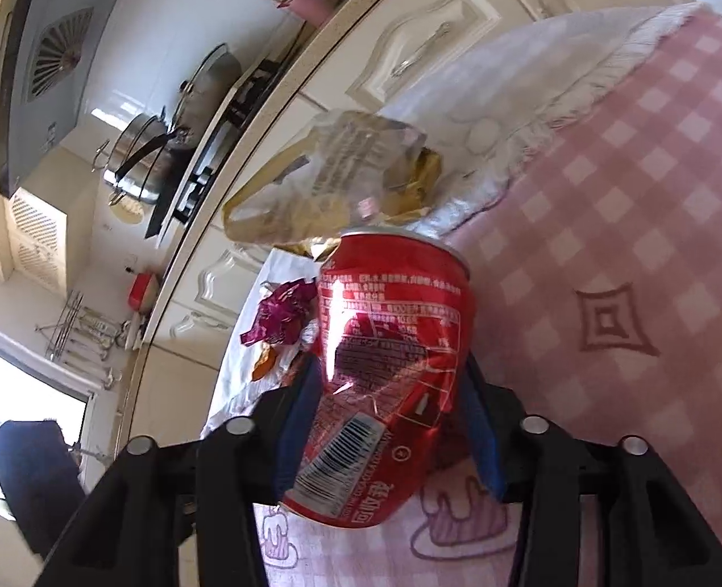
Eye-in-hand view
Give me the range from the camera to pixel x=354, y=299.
4.2 in

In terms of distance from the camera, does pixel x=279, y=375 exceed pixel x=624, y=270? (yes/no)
Yes

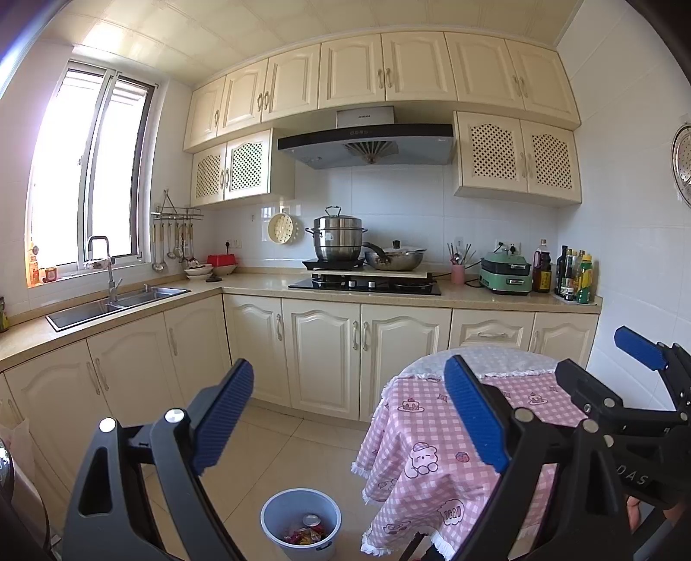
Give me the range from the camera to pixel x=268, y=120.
51.4 in

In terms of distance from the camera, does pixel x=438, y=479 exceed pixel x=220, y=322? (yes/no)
No

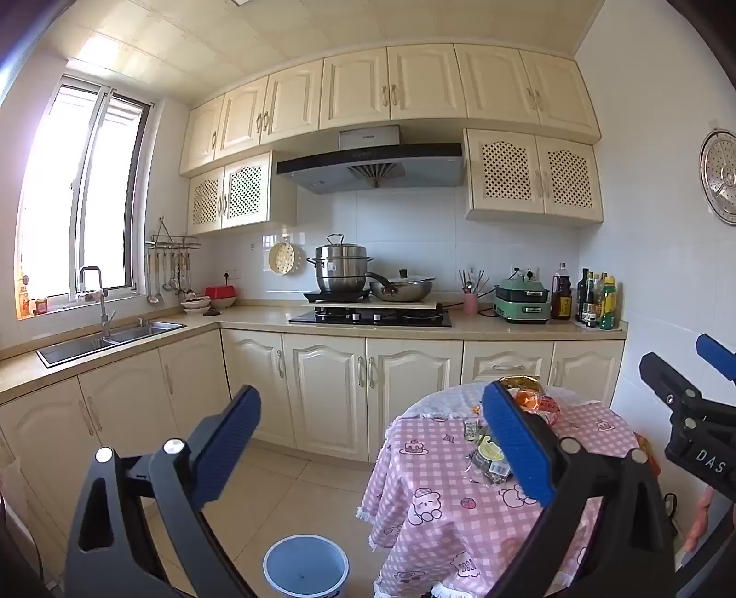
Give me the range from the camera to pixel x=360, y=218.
66.8 in

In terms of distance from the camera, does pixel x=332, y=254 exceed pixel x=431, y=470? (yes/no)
Yes

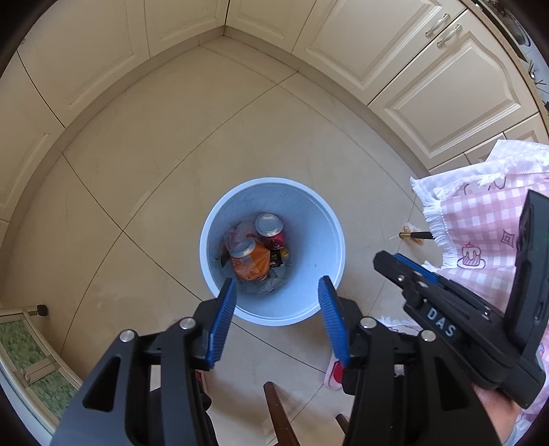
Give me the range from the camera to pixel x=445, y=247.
9.9 in

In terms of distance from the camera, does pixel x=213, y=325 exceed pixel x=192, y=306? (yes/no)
No

